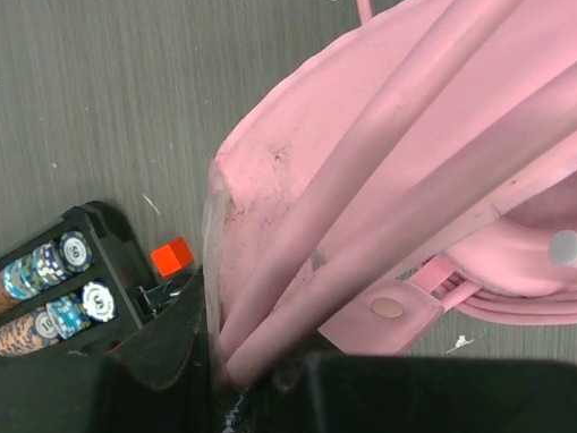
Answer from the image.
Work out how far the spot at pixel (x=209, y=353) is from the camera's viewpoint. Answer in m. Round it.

About 0.09 meters from the camera.

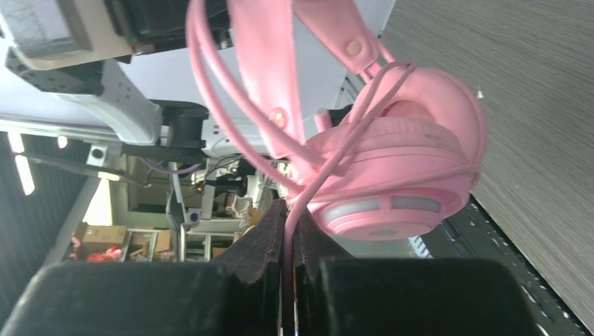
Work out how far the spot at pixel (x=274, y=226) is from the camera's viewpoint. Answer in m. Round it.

About 0.11 meters from the camera.

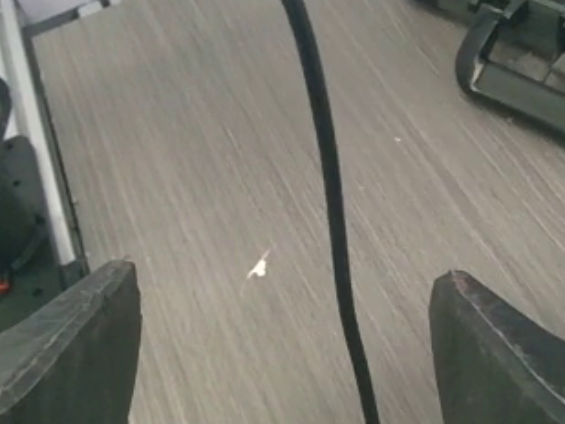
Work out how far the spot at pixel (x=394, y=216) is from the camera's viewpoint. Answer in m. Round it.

About 0.48 meters from the camera.

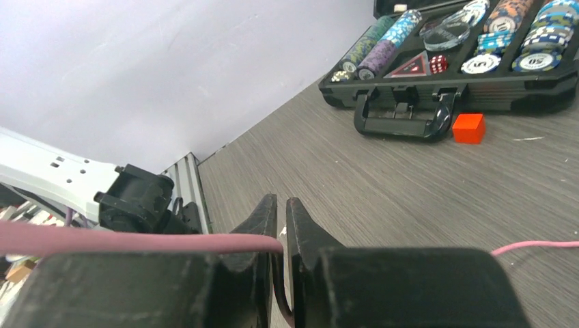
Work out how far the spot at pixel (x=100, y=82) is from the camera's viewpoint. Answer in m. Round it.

About 0.58 meters from the camera.

